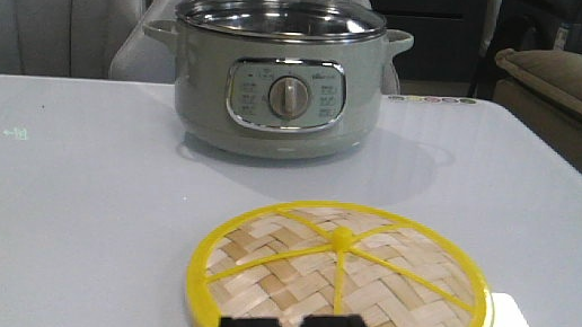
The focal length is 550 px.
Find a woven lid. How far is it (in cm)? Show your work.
Location: (292, 261)
Endpoints: (193, 256), (491, 320)
Size in pixels = √((491 − 193)² + (320 − 256)²) = 305 px
Actual size ≈ 21.1 cm
Depth = focal length × actual size / size in pixels = 550 × 21.1 / 305 = 38.0 cm
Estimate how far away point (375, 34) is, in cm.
57.6
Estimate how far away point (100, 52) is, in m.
1.429
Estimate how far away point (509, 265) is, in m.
0.462
